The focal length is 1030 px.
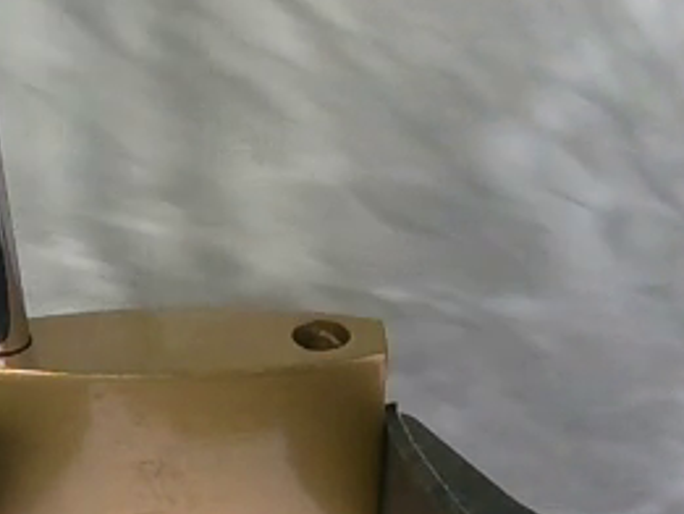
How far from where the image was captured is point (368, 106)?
0.154 metres

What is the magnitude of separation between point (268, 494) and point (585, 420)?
0.213 ft

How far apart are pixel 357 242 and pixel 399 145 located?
0.055ft

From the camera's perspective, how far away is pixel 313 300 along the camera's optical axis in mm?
168

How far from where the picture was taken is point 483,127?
0.155m

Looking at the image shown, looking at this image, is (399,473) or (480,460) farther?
(480,460)

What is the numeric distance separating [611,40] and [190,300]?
0.074 meters

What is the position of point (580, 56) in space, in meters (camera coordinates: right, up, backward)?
(0.033, 0.028, -0.151)

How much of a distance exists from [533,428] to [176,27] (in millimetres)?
88

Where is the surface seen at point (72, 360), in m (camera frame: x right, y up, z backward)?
(-0.035, -0.013, -0.128)

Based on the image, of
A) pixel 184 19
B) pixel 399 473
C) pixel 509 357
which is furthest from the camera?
pixel 509 357

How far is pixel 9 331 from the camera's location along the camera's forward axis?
0.129 m

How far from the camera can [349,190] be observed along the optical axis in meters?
0.160

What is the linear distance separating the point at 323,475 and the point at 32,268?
2.53 inches

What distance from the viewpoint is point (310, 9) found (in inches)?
5.86

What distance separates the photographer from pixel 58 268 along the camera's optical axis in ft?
0.547

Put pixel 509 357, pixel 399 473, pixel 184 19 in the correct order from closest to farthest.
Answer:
pixel 399 473 → pixel 184 19 → pixel 509 357

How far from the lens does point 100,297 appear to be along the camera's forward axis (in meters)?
0.169

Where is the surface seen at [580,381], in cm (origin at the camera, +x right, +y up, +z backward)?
(3.8, -2.0, -17.3)

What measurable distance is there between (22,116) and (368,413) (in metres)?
0.071

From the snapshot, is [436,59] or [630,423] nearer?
[436,59]

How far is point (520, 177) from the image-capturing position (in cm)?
15.8
